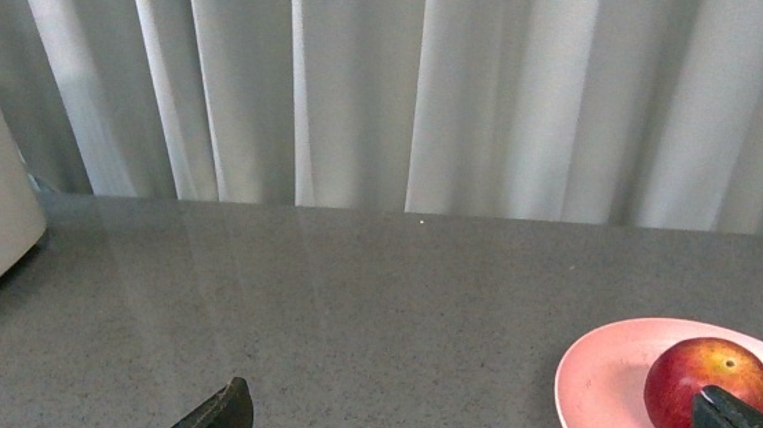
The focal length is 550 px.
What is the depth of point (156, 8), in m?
0.610
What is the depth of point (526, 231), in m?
0.686
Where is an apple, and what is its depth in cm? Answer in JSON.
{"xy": [697, 362], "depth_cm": 36.4}
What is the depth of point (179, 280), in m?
0.591
